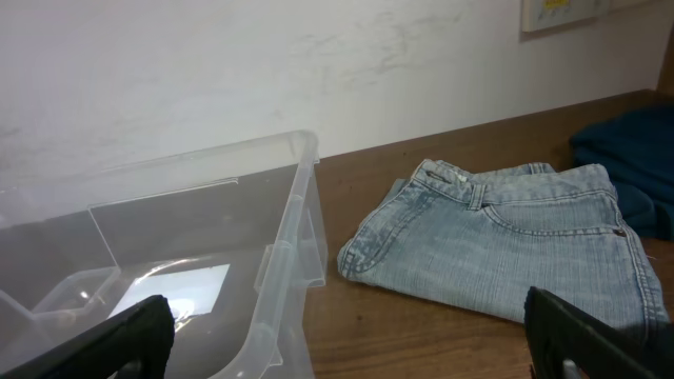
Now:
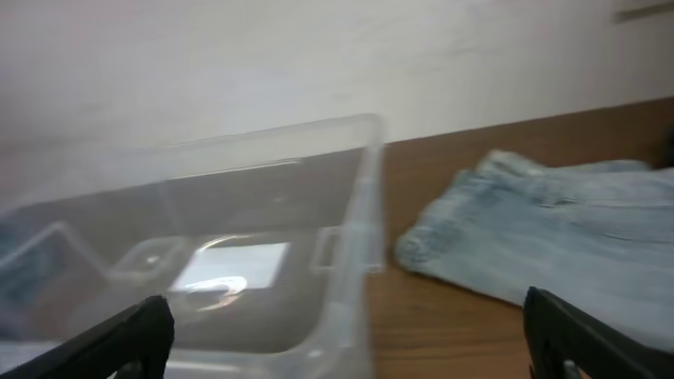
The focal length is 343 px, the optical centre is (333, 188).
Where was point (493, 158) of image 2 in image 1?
[425, 167]
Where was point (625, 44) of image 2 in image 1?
[532, 60]
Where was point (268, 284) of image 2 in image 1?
[211, 309]
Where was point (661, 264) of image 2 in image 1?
[567, 255]
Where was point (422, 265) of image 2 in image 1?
[363, 275]
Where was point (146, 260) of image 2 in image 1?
[80, 295]
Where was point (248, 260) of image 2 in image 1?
[189, 286]
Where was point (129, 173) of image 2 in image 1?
[51, 202]
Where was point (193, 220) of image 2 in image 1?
[128, 248]
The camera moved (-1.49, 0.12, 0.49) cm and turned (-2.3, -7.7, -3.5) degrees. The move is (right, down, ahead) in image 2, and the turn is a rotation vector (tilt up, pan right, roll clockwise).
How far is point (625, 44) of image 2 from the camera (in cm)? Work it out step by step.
Same point in image 1: (532, 60)
Lens distortion: small
Without the rotation = (532, 60) rotated by (2.3, 7.7, 3.5) degrees = (612, 46)
Shift in x = 612 - 625 = -13 px
Pixels from centre = 612 - 333 = 279 px
Depth = (focal length * move right - pixels from centre * move ahead) / shift = (343 * (-1.49) - 279 * 0.49) / (-13) = (-511.07 - 136.71) / (-13) = -647.78 / (-13) = 49.8 cm
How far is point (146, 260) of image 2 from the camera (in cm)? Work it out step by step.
Same point in image 1: (80, 295)
Lens distortion: small
Without the rotation = (80, 295) rotated by (2.3, 7.7, 3.5) degrees = (142, 259)
Shift in x = 142 - 146 = -4 px, too small to triangulate
Depth by eye ≈ 45.1 cm
